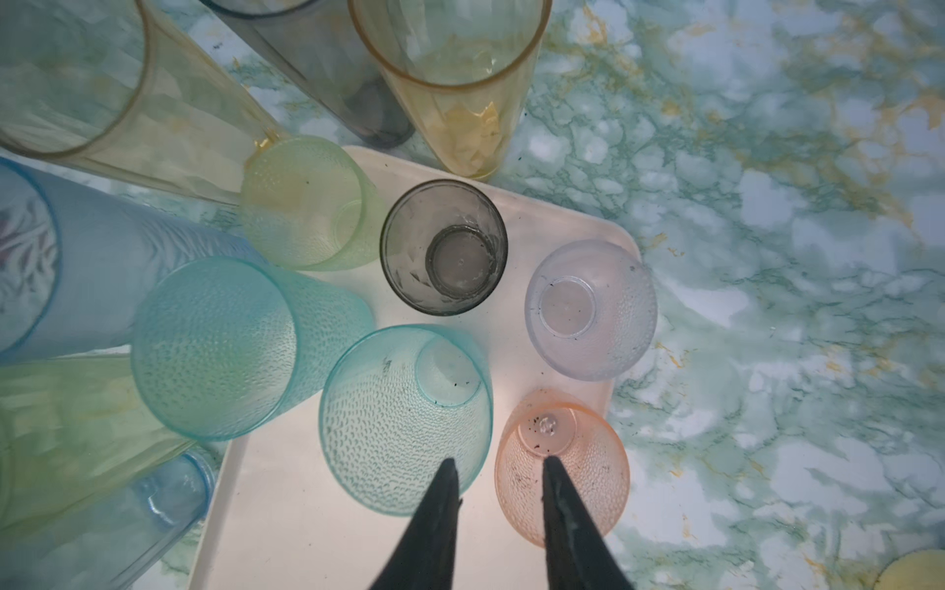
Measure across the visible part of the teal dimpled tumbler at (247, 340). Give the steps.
Real size: about 7.7 cm
Edge pixels: (199, 260), (289, 409)
Apparent size = sqrt((289 - 199)^2 + (409 - 260)^2) = 174 px
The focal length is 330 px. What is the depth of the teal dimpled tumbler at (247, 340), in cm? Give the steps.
Depth = focal length * real size / apparent size = 330 * 7.7 / 174 = 14.6 cm
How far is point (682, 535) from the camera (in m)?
0.254
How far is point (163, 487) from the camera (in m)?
0.243
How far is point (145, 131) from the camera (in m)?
0.143
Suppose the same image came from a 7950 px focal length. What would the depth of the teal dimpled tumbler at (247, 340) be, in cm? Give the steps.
Depth = focal length * real size / apparent size = 7950 * 7.7 / 174 = 351.8 cm
